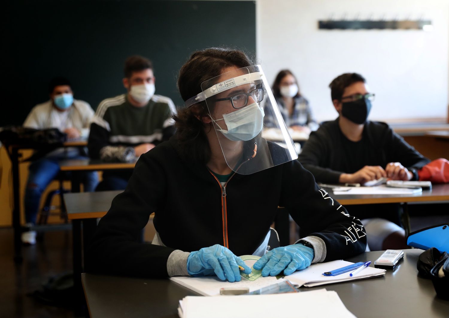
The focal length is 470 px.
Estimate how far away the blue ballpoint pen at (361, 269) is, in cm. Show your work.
Edge pixels: (350, 276), (370, 261)
True span across the line of sight ~ 5.8 cm
Span in pixels = sqrt((370 - 350)**2 + (276 - 261)**2) = 25 px
Depth = focal length * true span / span in pixels = 470 * 5.8 / 25 = 109.0 cm
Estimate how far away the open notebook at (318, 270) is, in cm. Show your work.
Edge pixels: (292, 284), (386, 270)
True span across the line of sight ~ 20.6 cm
Span in pixels = sqrt((386 - 292)**2 + (284 - 270)**2) = 95 px
Depth = focal length * true span / span in pixels = 470 * 20.6 / 95 = 101.9 cm
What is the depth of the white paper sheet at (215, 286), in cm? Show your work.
Edge pixels: (170, 280), (283, 280)
True span across the line of sight ~ 24.2 cm
Span in pixels = 283 - 170 = 113 px
Depth = focal length * true span / span in pixels = 470 * 24.2 / 113 = 100.7 cm
